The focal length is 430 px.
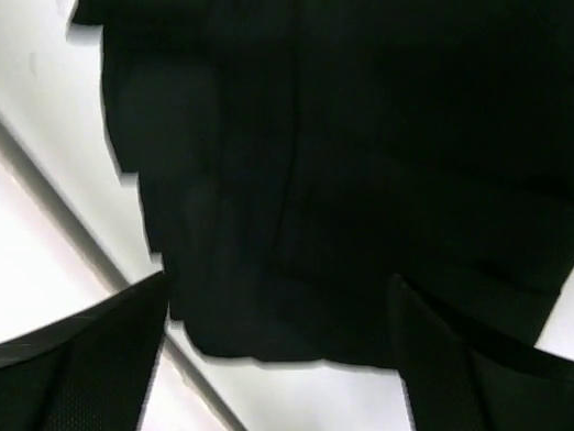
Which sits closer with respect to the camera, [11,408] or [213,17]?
[11,408]

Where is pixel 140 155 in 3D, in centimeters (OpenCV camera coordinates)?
(-7.4, -3.0, 21.9)

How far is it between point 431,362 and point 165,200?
0.567ft

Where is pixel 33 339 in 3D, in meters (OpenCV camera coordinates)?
(-0.052, 0.025, 0.088)

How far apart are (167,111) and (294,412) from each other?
9.56 inches

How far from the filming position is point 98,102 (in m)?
0.23

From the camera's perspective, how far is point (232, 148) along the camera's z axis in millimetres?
203

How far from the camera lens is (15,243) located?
11.74 inches

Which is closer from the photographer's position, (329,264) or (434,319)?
(434,319)

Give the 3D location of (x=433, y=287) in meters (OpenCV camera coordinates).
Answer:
(0.070, 0.034, 0.204)

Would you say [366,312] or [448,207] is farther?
[366,312]

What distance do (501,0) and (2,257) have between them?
0.34 meters

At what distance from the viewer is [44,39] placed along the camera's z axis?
0.21m

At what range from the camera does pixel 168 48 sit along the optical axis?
186 mm

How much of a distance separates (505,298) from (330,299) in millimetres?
86

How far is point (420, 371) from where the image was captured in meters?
0.10

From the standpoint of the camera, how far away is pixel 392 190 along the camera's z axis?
0.19 meters

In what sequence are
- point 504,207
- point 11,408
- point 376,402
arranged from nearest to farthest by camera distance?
point 11,408 < point 504,207 < point 376,402

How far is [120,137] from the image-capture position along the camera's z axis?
8.40 inches

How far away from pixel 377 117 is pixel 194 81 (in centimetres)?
8.2

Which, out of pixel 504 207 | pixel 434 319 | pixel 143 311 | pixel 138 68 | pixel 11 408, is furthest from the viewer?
pixel 138 68

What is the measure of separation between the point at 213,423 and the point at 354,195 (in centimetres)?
26.5

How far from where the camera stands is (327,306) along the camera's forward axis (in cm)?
23.6
